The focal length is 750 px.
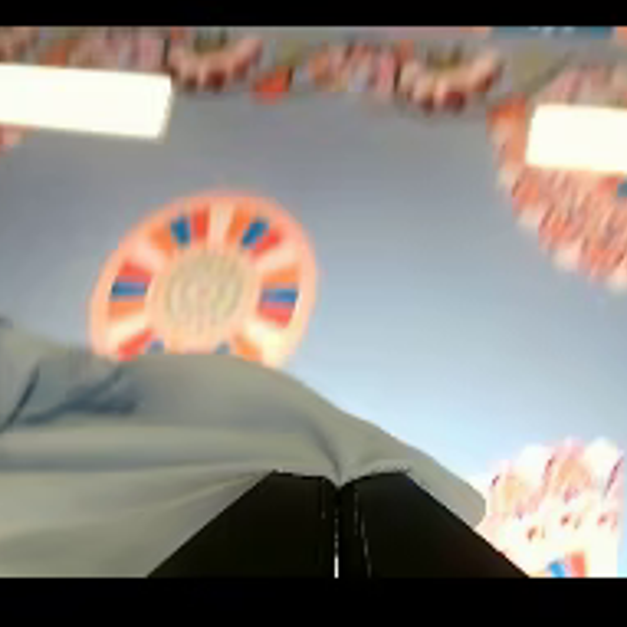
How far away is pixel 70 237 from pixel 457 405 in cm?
42.7

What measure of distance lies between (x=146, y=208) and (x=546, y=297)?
16.16 inches

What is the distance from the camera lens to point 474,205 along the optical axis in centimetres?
75.7

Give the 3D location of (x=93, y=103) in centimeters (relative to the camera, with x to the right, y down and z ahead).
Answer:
(-24.9, -23.8, 85.4)

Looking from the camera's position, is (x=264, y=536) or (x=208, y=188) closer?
(x=264, y=536)

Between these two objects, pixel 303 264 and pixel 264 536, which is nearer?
pixel 264 536

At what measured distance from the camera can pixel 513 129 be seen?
2.606 ft

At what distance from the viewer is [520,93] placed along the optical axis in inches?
32.00

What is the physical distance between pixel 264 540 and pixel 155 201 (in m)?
0.72

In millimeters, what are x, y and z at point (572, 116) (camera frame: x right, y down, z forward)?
(260, -198, 778)

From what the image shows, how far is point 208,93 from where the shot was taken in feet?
2.81

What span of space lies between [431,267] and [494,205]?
9.2cm

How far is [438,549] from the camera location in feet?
0.35

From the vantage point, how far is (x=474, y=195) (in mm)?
763

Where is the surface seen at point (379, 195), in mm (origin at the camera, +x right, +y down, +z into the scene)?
(66, -120, 773)

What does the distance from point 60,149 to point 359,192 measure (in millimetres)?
339

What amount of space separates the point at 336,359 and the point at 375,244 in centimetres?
12.9

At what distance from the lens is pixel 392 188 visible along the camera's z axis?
776mm

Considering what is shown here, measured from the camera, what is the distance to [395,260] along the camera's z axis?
738 millimetres

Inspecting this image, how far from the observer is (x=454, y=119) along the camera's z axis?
31.79 inches
